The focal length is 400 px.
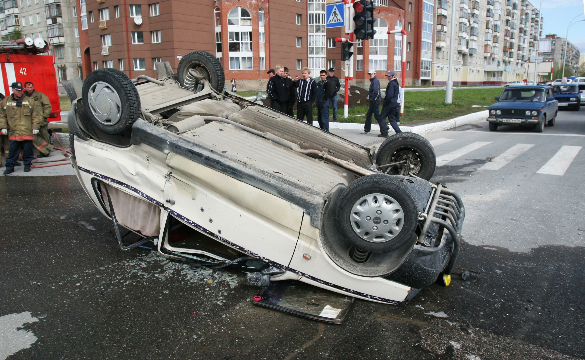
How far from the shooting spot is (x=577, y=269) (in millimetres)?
3490

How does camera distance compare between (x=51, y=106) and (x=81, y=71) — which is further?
(x=81, y=71)

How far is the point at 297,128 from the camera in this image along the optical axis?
4.30 metres

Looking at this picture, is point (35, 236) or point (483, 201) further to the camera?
point (483, 201)

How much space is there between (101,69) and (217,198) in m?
1.56

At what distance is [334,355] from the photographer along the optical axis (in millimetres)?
2389

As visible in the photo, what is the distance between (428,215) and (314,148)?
1426mm

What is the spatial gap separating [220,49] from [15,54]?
36006mm

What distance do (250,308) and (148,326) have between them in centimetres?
70

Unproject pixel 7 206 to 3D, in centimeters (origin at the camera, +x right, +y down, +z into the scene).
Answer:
(-384, 35, 545)

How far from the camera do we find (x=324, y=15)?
171 feet

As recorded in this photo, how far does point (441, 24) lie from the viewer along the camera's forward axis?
6259 centimetres

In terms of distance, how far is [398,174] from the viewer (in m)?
4.32

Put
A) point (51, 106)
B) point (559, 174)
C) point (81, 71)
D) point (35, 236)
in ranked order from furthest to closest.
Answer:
point (81, 71)
point (51, 106)
point (559, 174)
point (35, 236)

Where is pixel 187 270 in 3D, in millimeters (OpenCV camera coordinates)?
(-917, 785, 3523)

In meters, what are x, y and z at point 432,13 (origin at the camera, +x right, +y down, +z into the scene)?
(20.78, -24.77, 60.22)

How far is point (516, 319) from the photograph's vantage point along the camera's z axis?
2.75m

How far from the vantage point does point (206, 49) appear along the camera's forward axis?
4253 centimetres

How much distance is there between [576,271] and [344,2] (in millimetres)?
10525

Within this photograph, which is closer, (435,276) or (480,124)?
(435,276)

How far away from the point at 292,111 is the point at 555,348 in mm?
8805

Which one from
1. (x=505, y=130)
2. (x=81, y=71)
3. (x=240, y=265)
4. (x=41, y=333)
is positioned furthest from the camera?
(x=81, y=71)

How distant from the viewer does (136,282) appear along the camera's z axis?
3.30m
